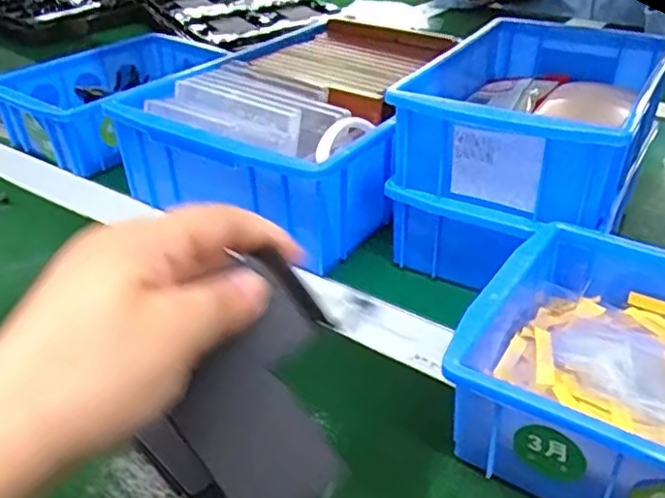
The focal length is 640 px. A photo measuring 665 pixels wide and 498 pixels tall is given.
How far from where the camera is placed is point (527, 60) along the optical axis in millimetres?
500

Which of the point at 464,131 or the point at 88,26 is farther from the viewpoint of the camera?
the point at 88,26

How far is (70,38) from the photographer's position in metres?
1.014

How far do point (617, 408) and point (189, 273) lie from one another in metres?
0.188

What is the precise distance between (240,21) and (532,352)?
2.340 ft

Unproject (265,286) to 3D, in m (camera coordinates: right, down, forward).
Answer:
(-0.026, 0.014, 0.241)

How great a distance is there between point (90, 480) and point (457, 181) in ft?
0.818

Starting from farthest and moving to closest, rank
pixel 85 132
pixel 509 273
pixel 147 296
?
pixel 85 132 > pixel 509 273 > pixel 147 296

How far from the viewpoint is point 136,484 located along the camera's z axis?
28.7 centimetres

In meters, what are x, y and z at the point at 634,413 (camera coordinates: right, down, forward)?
(0.127, 0.069, 0.268)

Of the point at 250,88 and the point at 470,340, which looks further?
the point at 250,88

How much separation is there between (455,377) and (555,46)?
330mm

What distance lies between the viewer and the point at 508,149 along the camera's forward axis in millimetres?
347

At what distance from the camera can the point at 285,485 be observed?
0.795 feet

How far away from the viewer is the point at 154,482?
0.289 m

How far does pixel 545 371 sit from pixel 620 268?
0.077 m

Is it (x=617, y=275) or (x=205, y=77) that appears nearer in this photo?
(x=617, y=275)

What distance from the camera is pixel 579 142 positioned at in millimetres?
325

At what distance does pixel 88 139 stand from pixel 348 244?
0.841ft

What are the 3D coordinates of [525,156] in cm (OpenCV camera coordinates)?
(10.4, -5.0, 34.4)

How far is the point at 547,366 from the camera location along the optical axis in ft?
0.973

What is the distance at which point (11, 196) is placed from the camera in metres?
0.531

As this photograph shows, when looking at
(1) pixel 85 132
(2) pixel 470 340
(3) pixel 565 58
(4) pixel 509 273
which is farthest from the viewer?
(1) pixel 85 132
